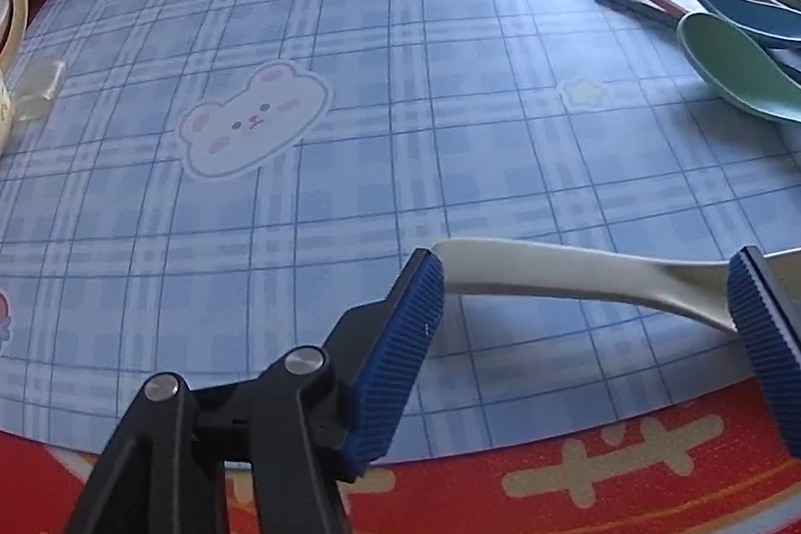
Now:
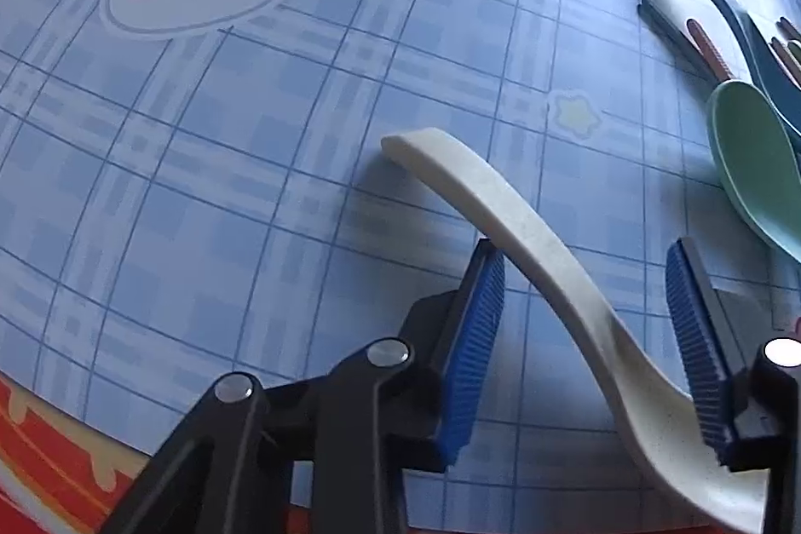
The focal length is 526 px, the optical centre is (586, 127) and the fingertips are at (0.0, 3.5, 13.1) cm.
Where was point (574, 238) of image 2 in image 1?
[623, 175]
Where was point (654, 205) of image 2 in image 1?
[671, 131]
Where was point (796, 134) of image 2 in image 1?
[758, 34]
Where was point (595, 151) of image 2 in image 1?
[610, 111]
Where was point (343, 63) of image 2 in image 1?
[399, 128]
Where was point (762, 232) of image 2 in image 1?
[764, 113]
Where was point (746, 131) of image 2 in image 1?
[719, 48]
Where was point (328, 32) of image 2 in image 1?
[377, 113]
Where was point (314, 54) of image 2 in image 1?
[375, 131]
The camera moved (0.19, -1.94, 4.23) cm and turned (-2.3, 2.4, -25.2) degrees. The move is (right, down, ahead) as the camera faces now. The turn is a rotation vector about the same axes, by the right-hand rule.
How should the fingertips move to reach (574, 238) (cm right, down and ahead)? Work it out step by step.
Same point in image 1: (623, 175)
Lens distortion: small
Without the rotation = (623, 175) rotated by (2.3, -2.4, 25.2) degrees = (582, 161)
Disparity in y = 161 - 238 = -77 px
Pixels from centre = 161 - 127 = 34 px
Depth = (focal length × move down - pixels from centre × move ahead) / disparity = (526 × (-1.94) - 34 × 4.23) / (-77) = (-1020.44 - 143.82) / (-77) = -1164.26 / (-77) = 15.1 cm
Right of the camera = (x - centre x) × depth / focal length = (574 - 586) × 15.1 / 526 = -0.3 cm
Down from the camera = (y - centre y) × depth / focal length = (238 - 127) × 15.1 / 526 = 3.2 cm
From the fingertips = (right, down, depth) - fingertips = (-0.3, 3.2, 15.1) - (0.0, 3.5, 13.1) = (-0.3, -0.3, 2.0) cm
Between the fingers? no
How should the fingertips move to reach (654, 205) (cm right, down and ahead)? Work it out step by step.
Same point in image 1: (671, 131)
Lens distortion: small
Without the rotation = (671, 131) rotated by (2.3, -2.4, 25.2) degrees = (644, 141)
Disparity in y = 141 - 205 = -64 px
Pixels from centre = 141 - 127 = 14 px
Depth = (focal length × move down - pixels from centre × move ahead) / disparity = (526 × (-1.94) - 14 × 4.23) / (-64) = (-1020.44 - 59.22) / (-64) = -1079.66 / (-64) = 16.9 cm
Right of the camera = (x - centre x) × depth / focal length = (654 - 586) × 16.9 / 526 = 2.2 cm
Down from the camera = (y - centre y) × depth / focal length = (205 - 127) × 16.9 / 526 = 2.5 cm
From the fingertips = (right, down, depth) - fingertips = (2.2, 2.5, 16.9) - (0.0, 3.5, 13.1) = (2.2, -1.0, 3.8) cm
Between the fingers? no
